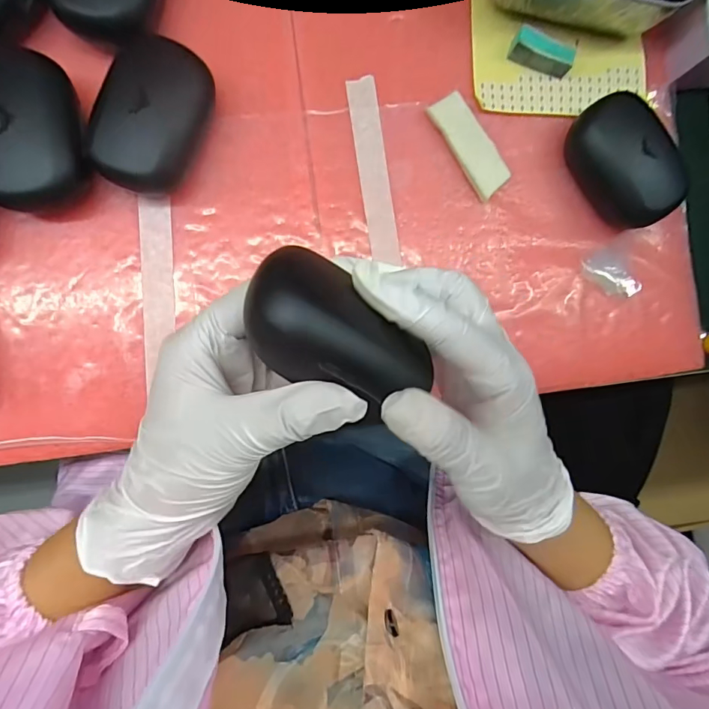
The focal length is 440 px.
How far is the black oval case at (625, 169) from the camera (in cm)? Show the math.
Opposite edges: (589, 105), (661, 219)
Real span: about 8.9 cm
Apparent span = sqrt((661 - 589)^2 + (219 - 105)^2) = 135 px
Depth = focal length * real span / apparent span = 440 * 8.9 / 135 = 29.0 cm
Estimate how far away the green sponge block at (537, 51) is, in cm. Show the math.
Opposite edges: (513, 39), (572, 67)
Real span: about 4.3 cm
Apparent span = sqrt((572 - 513)^2 + (67 - 39)^2) = 65 px
Depth = focal length * real span / apparent span = 440 * 4.3 / 65 = 29.1 cm
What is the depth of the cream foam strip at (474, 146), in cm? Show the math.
Opposite edges: (442, 98), (498, 190)
Real span: about 7.1 cm
Apparent span = sqrt((498 - 442)^2 + (190 - 98)^2) = 108 px
Depth = focal length * real span / apparent span = 440 * 7.1 / 108 = 28.9 cm
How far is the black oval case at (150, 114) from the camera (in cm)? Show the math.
Opposite edges: (182, 44), (121, 186)
Real span: about 9.1 cm
Apparent span = sqrt((182 - 121)^2 + (186 - 44)^2) = 155 px
Depth = focal length * real span / apparent span = 440 * 9.1 / 155 = 25.8 cm
